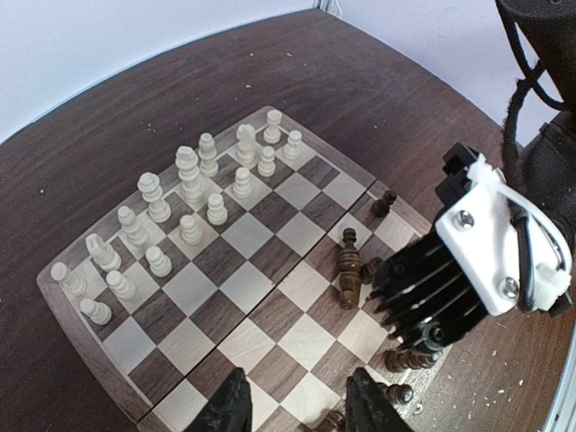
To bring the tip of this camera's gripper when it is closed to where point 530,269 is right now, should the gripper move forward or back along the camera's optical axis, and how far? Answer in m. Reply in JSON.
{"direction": "back", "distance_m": 0.021}

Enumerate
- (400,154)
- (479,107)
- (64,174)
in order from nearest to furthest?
1. (64,174)
2. (400,154)
3. (479,107)

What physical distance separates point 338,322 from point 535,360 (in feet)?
0.814

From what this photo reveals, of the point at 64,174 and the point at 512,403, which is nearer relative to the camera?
the point at 512,403

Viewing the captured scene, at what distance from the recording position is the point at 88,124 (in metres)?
0.296

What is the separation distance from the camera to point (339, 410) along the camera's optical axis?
0.593ft

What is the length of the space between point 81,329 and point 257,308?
0.135 m

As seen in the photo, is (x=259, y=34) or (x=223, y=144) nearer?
(x=223, y=144)

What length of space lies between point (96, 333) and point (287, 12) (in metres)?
0.634

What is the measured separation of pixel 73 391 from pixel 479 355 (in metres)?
0.358

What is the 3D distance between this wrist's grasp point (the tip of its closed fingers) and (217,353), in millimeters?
114

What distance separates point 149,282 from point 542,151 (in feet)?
0.842

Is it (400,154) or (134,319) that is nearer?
(134,319)

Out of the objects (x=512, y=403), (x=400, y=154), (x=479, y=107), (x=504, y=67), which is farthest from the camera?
(x=479, y=107)

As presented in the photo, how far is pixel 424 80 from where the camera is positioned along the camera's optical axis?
1.513ft

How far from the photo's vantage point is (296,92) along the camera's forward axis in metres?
0.373

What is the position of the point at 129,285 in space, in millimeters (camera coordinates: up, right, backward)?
(-43, -118, -189)

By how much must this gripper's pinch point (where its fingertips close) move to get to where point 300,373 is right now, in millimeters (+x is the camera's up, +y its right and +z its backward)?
(-48, 1, -97)

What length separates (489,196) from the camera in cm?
9.0

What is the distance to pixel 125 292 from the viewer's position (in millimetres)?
186

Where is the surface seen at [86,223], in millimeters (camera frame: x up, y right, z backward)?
(1, -197, -239)

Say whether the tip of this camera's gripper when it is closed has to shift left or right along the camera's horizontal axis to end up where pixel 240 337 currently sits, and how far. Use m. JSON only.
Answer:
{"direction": "left", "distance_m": 0.039}

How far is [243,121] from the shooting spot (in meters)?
0.295

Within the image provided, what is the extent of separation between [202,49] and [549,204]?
474mm

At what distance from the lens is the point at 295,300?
0.215 m

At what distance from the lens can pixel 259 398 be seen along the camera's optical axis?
177mm

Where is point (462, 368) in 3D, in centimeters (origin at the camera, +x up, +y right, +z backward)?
(-13.2, 15.2, -23.0)
